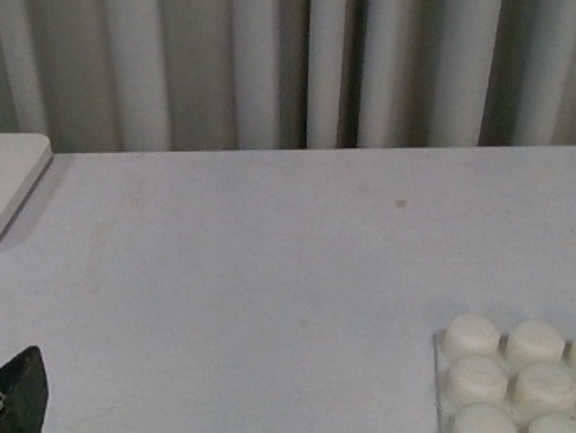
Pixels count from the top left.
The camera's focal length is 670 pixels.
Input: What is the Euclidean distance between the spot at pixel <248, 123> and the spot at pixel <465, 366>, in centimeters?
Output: Just about 33.0 cm.
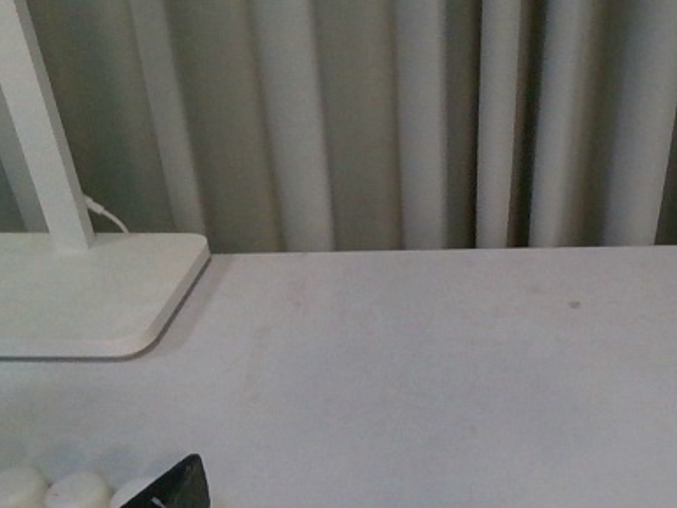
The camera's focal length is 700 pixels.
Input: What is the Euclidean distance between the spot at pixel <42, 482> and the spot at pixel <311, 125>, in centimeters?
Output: Just about 33.2 cm.
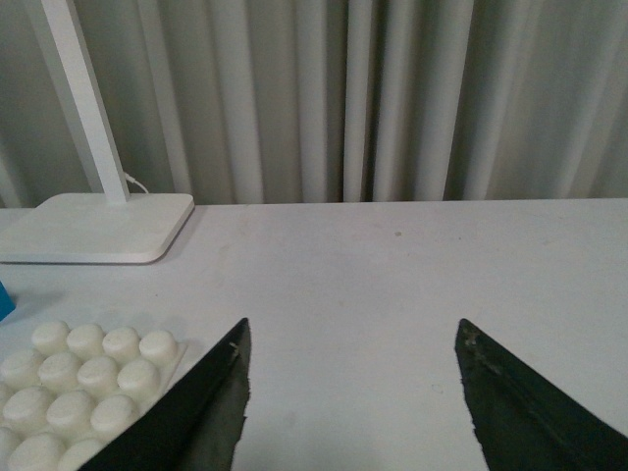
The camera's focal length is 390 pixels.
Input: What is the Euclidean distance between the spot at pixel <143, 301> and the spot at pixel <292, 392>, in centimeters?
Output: Just about 18.3 cm.
